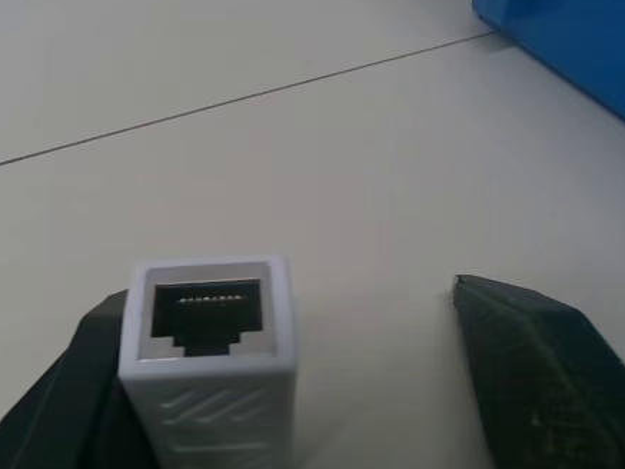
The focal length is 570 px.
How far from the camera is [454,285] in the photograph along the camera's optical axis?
3.98 inches

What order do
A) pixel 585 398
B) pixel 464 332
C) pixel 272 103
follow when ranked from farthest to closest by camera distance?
pixel 272 103
pixel 464 332
pixel 585 398

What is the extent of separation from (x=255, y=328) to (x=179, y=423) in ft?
0.052

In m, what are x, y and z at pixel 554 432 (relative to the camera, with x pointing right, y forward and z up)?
(0.028, 0.067, -0.023)

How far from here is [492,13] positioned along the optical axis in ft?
0.539

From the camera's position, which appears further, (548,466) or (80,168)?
(80,168)

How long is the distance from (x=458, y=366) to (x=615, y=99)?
8.9cm

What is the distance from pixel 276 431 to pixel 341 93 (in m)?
0.100

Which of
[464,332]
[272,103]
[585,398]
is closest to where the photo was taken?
[585,398]

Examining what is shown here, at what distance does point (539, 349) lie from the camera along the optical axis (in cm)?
7.1

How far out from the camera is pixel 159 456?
0.252 ft

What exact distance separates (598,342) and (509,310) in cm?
1.3

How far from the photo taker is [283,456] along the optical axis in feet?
0.257

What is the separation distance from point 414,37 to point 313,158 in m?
0.064

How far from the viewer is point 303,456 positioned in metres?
0.085

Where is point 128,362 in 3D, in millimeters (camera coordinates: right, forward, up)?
(-22, 64, -15)

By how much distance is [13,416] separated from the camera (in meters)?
0.063

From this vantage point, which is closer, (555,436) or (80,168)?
(555,436)

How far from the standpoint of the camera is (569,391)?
2.55 inches

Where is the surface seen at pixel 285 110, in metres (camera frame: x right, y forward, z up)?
(-0.007, 0.144, 0.031)

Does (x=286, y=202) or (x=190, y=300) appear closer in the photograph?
(x=190, y=300)

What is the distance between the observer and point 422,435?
8.8 cm

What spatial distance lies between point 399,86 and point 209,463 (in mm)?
111
